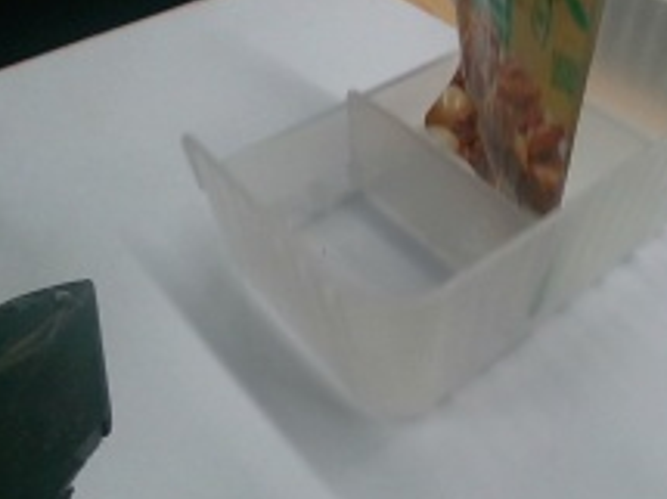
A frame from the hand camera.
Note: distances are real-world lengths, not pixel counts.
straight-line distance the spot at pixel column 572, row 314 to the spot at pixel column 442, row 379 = 8 cm
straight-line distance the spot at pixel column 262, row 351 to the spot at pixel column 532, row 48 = 17 cm
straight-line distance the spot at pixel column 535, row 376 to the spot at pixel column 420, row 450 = 6 cm
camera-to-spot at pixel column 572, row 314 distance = 30 cm
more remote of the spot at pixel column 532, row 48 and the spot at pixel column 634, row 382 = The spot at pixel column 634, row 382
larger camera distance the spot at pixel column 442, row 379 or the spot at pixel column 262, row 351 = The spot at pixel column 262, row 351
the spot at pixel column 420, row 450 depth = 26 cm
